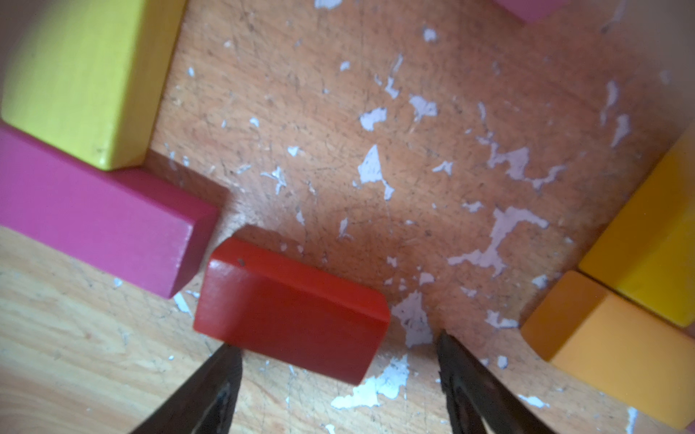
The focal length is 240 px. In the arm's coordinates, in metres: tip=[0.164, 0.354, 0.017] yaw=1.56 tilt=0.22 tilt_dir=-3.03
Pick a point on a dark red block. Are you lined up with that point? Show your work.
Dark red block: pixel (294, 308)
Going straight down, the gripper lands at: (341, 350)
Gap right in the image ≈ -0.015 m
Gap up in the image ≈ 0.025 m
Image right, in the arm's axes = (cos(yaw), sin(yaw)) = (cos(1.56), sin(1.56)) = (0.011, 1.000)
Image up, in the arm's axes = (-sin(yaw), cos(yaw)) = (-1.000, 0.011)
Move = gap right * image right + gap up * image up = -0.015 * (0.011, 1.000) + 0.025 * (-1.000, 0.011) = (-0.025, -0.015) m
Target = tip + move = (0.164, 0.354) + (-0.025, -0.015) = (0.139, 0.339) m
Distance to move = sqrt((-0.025)^2 + (-0.015)^2) = 0.029 m
Lined up (within 0.02 m)? 0.029 >= 0.02, so no
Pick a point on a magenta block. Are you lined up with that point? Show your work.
Magenta block: pixel (102, 217)
Going straight down, the gripper lands at: (341, 350)
Gap right in the image ≈ -0.070 m
Gap up in the image ≈ 0.053 m
Image right, in the arm's axes = (cos(yaw), sin(yaw)) = (cos(1.56), sin(1.56)) = (0.011, 1.000)
Image up, in the arm's axes = (-sin(yaw), cos(yaw)) = (-1.000, 0.011)
Move = gap right * image right + gap up * image up = -0.070 * (0.011, 1.000) + 0.053 * (-1.000, 0.011) = (-0.054, -0.069) m
Target = tip + move = (0.164, 0.354) + (-0.054, -0.069) = (0.110, 0.285) m
Distance to move = sqrt((-0.054)^2 + (-0.069)^2) = 0.088 m
Lined up (within 0.02 m)? 0.088 >= 0.02, so no
